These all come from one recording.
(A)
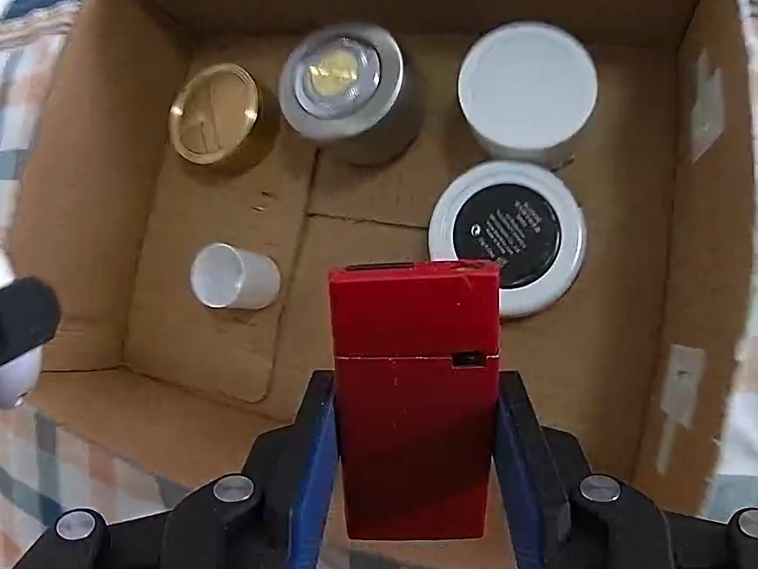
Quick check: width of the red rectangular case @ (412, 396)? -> 3.5 centimetres
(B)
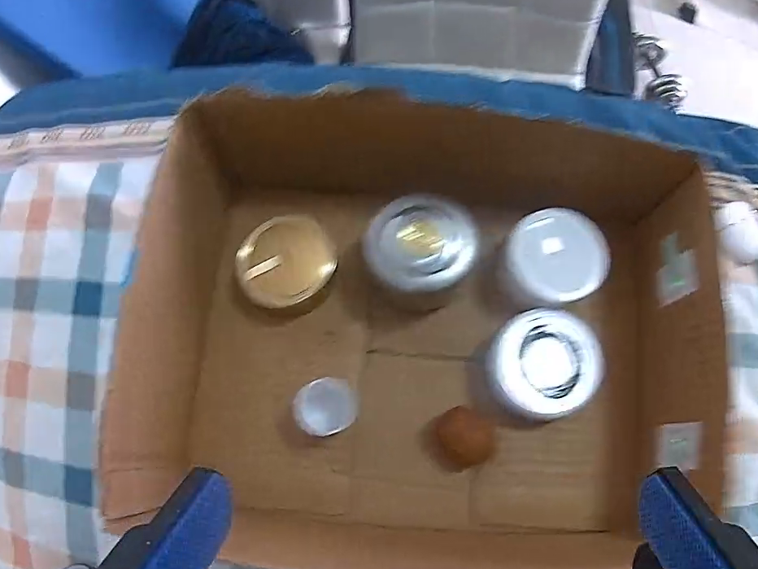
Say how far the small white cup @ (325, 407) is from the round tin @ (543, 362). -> 13.8 centimetres
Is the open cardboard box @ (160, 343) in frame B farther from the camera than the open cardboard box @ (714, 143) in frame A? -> Yes
